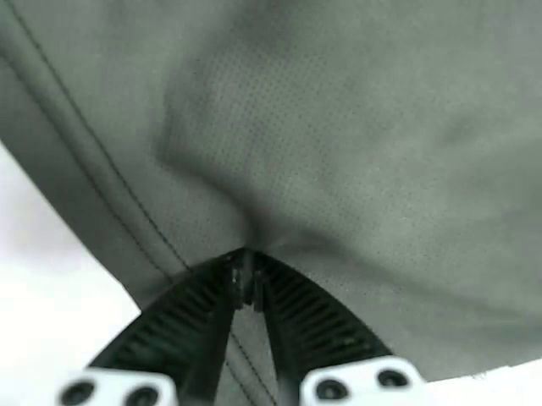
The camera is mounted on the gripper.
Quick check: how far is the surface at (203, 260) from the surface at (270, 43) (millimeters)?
70 millimetres.
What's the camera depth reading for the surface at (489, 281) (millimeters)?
148 millimetres.
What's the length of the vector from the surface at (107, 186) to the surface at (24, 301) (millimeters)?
50 millimetres.
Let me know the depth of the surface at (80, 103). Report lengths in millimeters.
108 millimetres.
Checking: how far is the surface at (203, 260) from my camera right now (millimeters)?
127 millimetres.
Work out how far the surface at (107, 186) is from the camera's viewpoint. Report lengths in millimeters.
116 millimetres.
